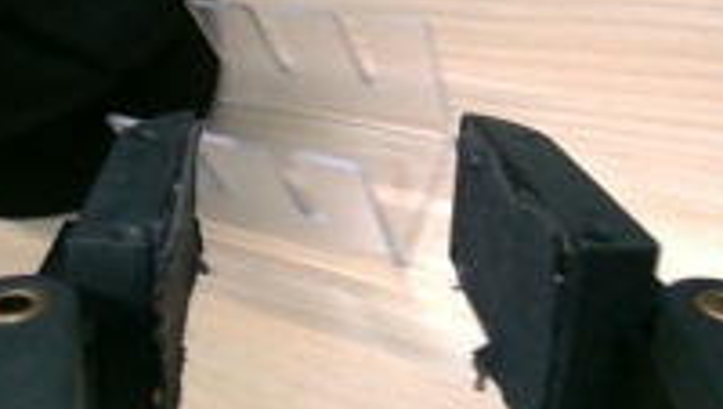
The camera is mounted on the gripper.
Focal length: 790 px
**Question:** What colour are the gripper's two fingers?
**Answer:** Black or very dark grey

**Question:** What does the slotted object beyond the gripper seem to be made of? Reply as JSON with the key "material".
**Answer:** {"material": "clear plastic"}

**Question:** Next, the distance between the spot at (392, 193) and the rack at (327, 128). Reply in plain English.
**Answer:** The distance is about 48 millimeters.

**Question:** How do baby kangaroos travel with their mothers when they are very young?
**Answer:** They ride in their mother's pouch.

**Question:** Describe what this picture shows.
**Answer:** Two dark gripper fingers are held open above a light wood-grain surface, with a clear slotted rack behind them and a black object at the upper left.

